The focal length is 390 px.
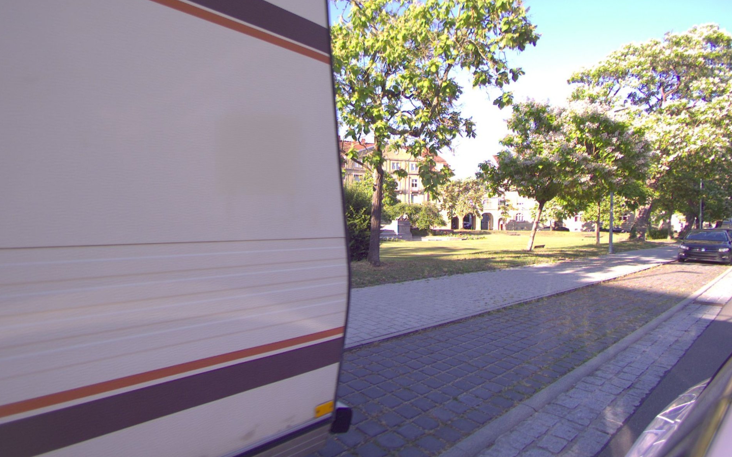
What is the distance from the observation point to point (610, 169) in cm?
1551

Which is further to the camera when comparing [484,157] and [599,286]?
[484,157]

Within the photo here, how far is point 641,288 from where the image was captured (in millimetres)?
9300

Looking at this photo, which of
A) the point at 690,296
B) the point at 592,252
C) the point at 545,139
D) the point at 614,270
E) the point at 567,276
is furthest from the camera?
the point at 592,252

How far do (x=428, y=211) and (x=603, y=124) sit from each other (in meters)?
59.6

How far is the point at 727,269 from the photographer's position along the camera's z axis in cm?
1366

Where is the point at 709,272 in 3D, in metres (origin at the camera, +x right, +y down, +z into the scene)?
(11.12, 1.38, 12.66)

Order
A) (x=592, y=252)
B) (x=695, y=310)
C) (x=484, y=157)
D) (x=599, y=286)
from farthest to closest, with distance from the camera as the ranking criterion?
(x=592, y=252) → (x=484, y=157) → (x=599, y=286) → (x=695, y=310)

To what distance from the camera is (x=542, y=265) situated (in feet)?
42.4

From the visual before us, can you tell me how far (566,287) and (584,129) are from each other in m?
7.27

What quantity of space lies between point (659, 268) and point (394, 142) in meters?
11.3

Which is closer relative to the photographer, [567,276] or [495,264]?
[567,276]

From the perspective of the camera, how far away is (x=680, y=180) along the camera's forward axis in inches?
1435

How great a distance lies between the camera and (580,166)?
13433mm

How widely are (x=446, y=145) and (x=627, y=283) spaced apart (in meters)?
6.25

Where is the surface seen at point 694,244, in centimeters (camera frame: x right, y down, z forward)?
(1383, 64, 1643)

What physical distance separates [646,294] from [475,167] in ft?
32.4

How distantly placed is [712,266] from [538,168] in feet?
22.9

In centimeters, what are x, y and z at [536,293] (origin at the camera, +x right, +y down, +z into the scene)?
(355, 130, 809)

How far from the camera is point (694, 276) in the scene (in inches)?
459

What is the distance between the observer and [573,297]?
8.08 meters

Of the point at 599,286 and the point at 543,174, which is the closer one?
the point at 599,286

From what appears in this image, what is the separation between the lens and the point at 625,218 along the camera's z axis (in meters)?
76.5
